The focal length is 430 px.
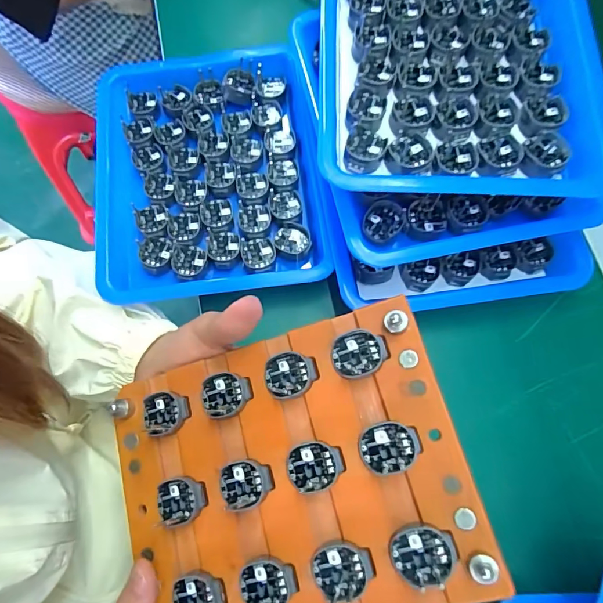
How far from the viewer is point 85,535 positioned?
317 millimetres

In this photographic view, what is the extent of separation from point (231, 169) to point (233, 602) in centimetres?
29.6

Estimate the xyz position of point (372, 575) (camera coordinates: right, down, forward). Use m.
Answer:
(0.034, 0.134, 0.205)

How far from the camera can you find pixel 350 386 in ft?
0.778

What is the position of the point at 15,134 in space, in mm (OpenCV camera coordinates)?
(-792, -458, 1163)

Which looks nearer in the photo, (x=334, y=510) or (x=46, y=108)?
(x=334, y=510)

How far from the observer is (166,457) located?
249mm

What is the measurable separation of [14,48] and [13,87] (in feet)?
0.445

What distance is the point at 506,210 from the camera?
0.303m

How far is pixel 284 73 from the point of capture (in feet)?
1.233

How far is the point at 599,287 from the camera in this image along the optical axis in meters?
0.328

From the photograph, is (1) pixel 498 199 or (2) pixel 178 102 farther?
(2) pixel 178 102

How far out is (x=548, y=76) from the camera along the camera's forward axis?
0.300 m

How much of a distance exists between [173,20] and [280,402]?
43.0 cm

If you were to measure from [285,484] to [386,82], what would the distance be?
0.261m

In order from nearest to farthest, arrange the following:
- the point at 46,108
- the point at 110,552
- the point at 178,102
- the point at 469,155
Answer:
the point at 469,155, the point at 110,552, the point at 178,102, the point at 46,108

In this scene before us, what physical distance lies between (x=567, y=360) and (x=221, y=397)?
0.241 m

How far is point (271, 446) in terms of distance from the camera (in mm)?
234

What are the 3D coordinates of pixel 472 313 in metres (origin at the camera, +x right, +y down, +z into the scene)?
(0.123, 0.009, 0.320)

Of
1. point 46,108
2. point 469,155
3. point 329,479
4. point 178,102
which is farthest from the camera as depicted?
point 46,108

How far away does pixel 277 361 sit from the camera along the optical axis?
0.244 metres

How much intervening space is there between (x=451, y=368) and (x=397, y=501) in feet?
0.395
